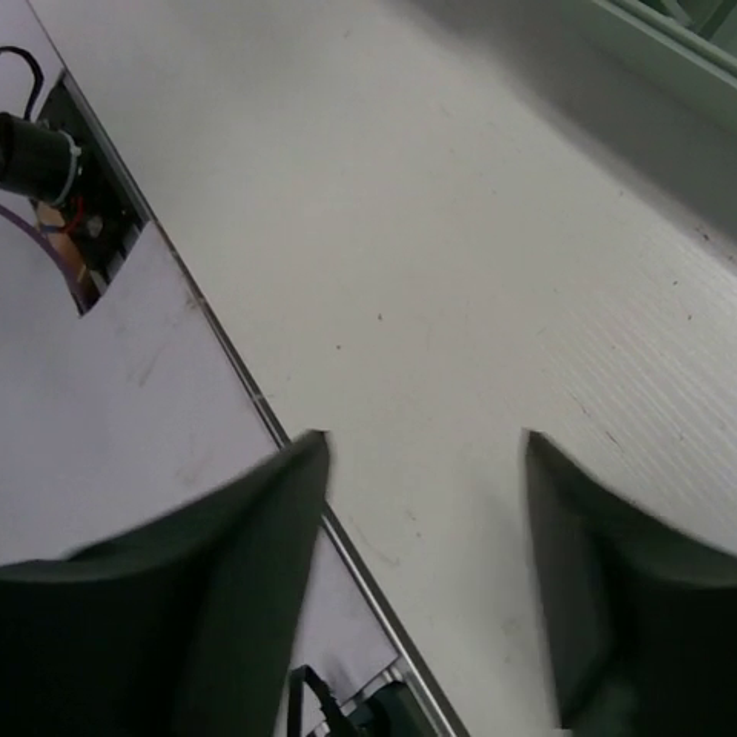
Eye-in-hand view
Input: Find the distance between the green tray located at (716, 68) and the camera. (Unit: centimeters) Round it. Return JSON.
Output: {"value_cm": 16}
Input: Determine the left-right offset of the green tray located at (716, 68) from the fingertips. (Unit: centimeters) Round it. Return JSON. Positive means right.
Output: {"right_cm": 8}
